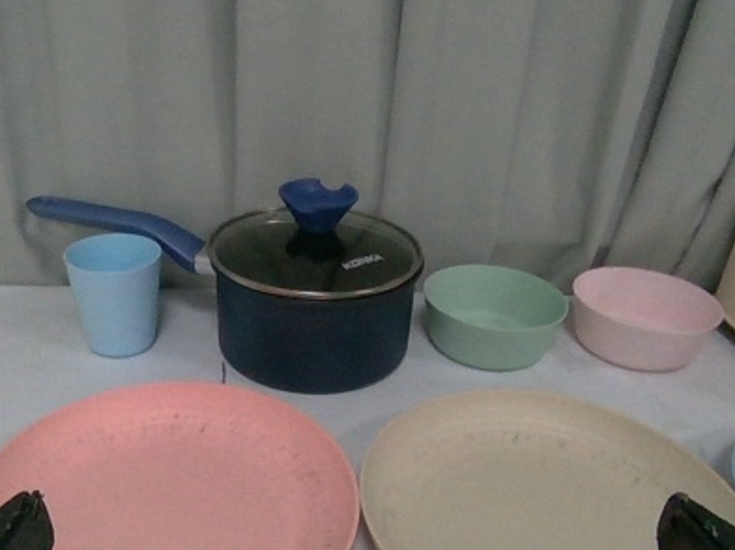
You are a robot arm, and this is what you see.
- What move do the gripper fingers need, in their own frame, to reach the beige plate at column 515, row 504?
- Right: 144 millimetres; down: 250 millimetres; forward: 274 millimetres.
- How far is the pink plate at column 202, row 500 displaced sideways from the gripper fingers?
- Left: 51 millimetres.
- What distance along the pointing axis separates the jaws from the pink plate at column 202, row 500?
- 276 millimetres.
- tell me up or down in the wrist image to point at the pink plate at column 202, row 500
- Down.
